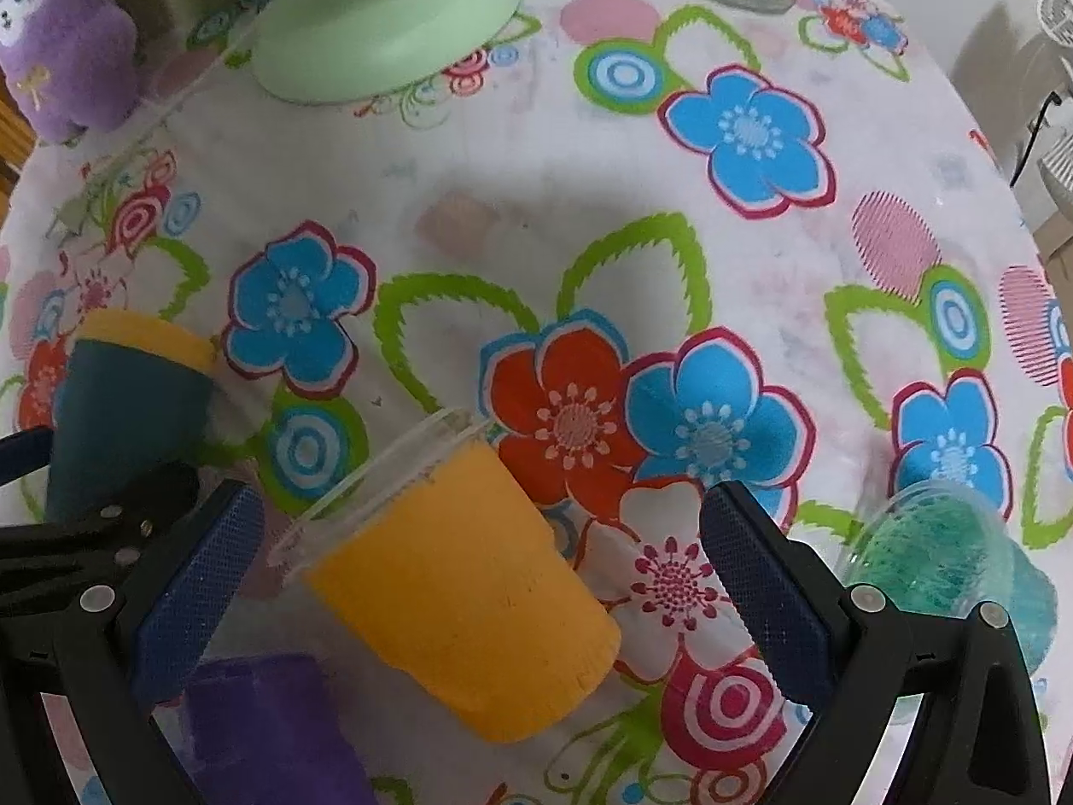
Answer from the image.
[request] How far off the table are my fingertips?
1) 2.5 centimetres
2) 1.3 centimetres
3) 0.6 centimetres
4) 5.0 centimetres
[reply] 4) 5.0 centimetres
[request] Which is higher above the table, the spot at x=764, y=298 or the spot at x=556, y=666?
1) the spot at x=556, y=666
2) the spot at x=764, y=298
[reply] 1) the spot at x=556, y=666
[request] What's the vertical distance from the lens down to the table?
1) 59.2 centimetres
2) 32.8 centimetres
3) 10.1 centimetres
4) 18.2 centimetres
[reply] 4) 18.2 centimetres
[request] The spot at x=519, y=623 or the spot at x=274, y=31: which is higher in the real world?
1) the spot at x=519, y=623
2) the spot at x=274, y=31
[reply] 1) the spot at x=519, y=623
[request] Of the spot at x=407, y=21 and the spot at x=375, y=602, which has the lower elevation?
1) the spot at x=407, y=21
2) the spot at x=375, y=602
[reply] 1) the spot at x=407, y=21
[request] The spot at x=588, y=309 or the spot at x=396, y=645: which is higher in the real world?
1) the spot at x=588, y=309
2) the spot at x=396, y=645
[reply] 2) the spot at x=396, y=645
